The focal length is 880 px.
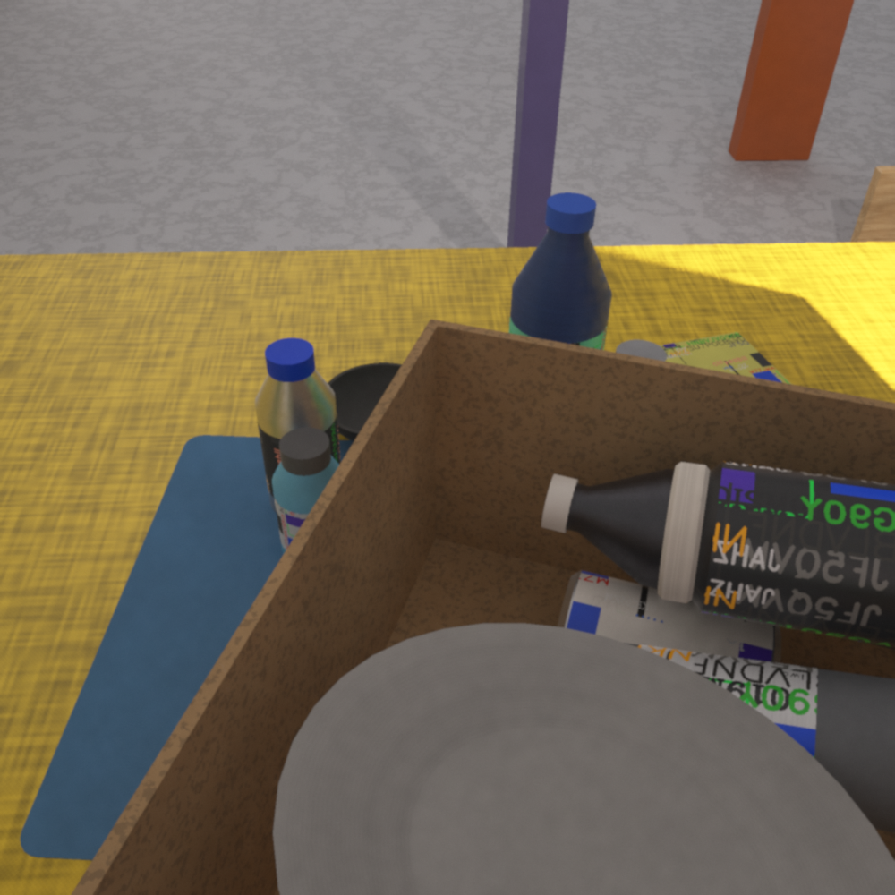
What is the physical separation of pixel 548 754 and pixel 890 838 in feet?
0.738

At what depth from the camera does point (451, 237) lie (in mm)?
2252

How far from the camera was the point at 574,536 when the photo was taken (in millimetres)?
551

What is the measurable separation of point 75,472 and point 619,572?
39.5 cm

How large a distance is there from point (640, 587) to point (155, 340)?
19.77 inches

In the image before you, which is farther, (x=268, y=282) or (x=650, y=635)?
(x=268, y=282)

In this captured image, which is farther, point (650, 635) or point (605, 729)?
point (650, 635)

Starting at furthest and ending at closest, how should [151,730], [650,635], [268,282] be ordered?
[268,282] > [151,730] > [650,635]

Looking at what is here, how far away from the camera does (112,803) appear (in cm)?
44.9

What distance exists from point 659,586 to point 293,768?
0.182m

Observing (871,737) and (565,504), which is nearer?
(871,737)

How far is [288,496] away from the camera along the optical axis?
1.734 ft

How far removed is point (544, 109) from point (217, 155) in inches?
50.59

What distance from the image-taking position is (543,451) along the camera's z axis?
516 mm

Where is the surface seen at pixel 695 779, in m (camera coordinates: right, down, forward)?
(0.094, 0.126, 0.334)

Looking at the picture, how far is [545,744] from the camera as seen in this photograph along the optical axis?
1.107 feet

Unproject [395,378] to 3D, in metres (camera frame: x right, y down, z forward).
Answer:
(-0.027, -0.035, 0.446)

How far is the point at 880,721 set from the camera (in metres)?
0.341

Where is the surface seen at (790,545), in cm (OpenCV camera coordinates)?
(14.0, 4.0, 35.9)

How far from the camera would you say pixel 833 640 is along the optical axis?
1.743 ft

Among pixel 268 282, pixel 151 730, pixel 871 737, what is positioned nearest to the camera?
pixel 871 737

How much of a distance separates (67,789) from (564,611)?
27.2 centimetres

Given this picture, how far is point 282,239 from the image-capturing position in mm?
2231
